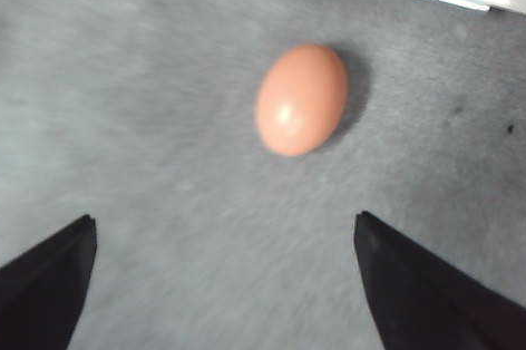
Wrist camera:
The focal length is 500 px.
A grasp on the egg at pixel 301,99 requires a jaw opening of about 4.4 cm.
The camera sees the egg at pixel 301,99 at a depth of 24.3 cm.
